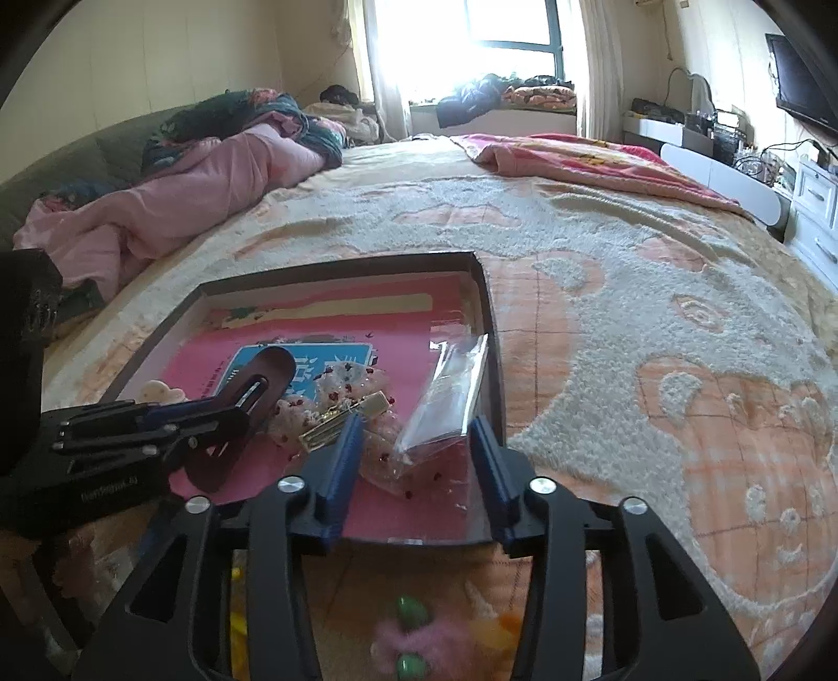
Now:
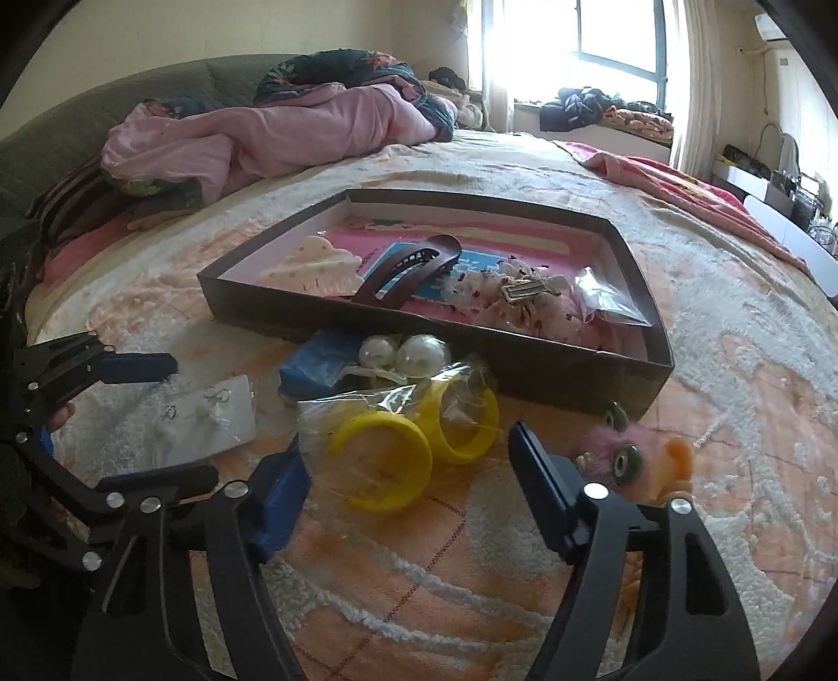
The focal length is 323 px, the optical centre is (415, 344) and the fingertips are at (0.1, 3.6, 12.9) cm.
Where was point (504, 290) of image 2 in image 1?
[302, 440]
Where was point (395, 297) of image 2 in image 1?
[230, 449]
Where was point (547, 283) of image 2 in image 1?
[358, 411]
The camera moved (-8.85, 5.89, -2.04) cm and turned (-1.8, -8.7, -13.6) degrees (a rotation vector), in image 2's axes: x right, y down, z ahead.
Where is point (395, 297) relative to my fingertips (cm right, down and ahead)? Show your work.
In image 1: (230, 449)
Lens distortion: too large to triangulate
Depth ~ 19.1 cm
Right of the camera = (x - centre x) * depth / focal length = (395 - 415) * 19.1 / 323 = -1.2 cm
Down from the camera = (y - centre y) * depth / focal length = (297 - 344) * 19.1 / 323 = -2.8 cm
Offset = (right, down, depth) - fingertips = (-1.2, -2.8, 19.1) - (0.1, 3.6, 12.9) = (-1.3, -6.4, 6.2) cm
Between the fingers? no
